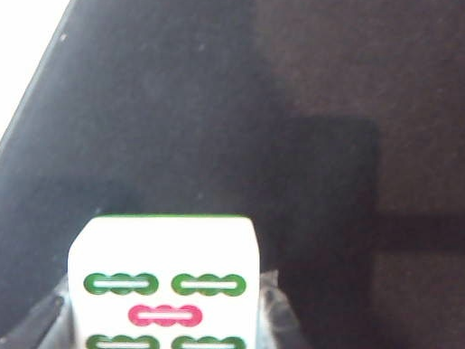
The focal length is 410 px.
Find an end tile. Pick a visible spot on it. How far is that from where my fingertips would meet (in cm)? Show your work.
Where the fingertips would meet: pixel (166, 297), depth ≈ 9.5 cm
End tile: pixel (164, 294), depth ≈ 9.2 cm
Ahead = object depth − fingertip depth = 9.2 − 9.5 = -0.3 cm
Right of the fingertips ≈ 0.0 cm
Down from the fingertips ≈ -0.2 cm
Straight-line distance = √(ahead² + right² + down²) = √((-0.3)² + 0.0² + (-0.2)²) = 0.4 cm
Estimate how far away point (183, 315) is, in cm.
9.3
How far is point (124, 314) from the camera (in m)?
0.09
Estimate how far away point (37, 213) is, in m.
0.11
